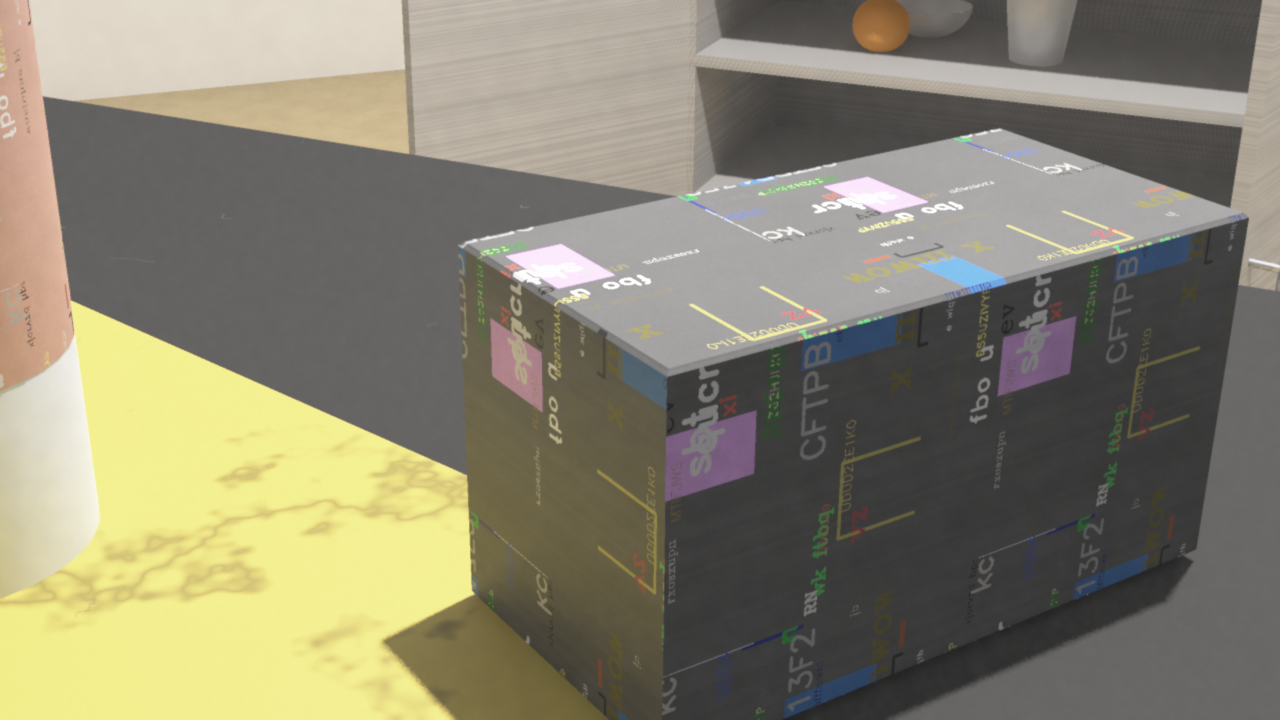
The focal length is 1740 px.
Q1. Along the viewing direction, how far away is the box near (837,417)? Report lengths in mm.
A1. 267

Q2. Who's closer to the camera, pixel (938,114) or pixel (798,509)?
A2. pixel (798,509)

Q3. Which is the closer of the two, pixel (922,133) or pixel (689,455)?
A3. pixel (689,455)

